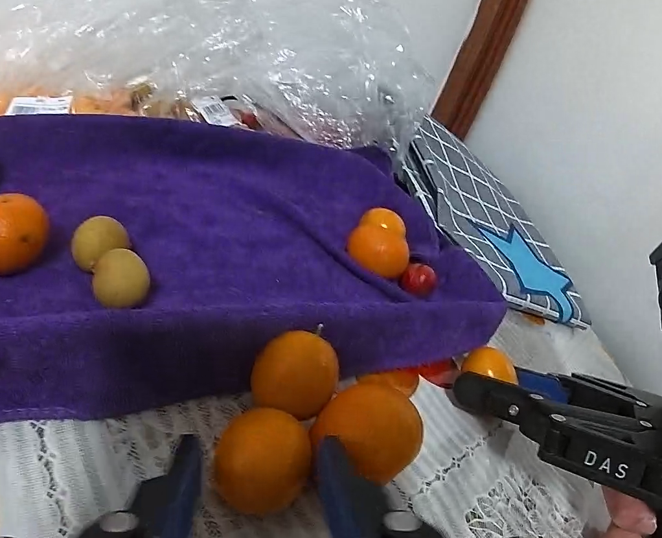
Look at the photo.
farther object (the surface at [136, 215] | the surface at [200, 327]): the surface at [136, 215]
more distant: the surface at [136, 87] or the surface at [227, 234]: the surface at [136, 87]
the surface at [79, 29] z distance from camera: 0.269 m
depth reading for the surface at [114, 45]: 0.294 m
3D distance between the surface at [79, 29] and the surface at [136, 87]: 0.087 m
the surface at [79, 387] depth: 0.106 m
